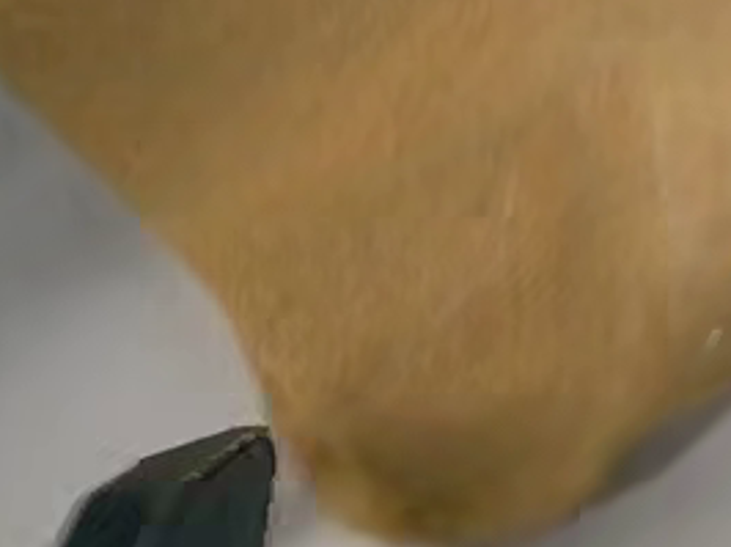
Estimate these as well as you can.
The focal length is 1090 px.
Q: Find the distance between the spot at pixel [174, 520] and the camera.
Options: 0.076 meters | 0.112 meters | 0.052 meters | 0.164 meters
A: 0.076 meters
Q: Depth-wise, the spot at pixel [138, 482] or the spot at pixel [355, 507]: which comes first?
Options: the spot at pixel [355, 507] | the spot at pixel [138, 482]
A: the spot at pixel [138, 482]
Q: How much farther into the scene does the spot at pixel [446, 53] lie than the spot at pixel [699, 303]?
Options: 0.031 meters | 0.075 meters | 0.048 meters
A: 0.031 meters
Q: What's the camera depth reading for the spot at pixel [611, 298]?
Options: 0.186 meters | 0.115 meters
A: 0.115 meters
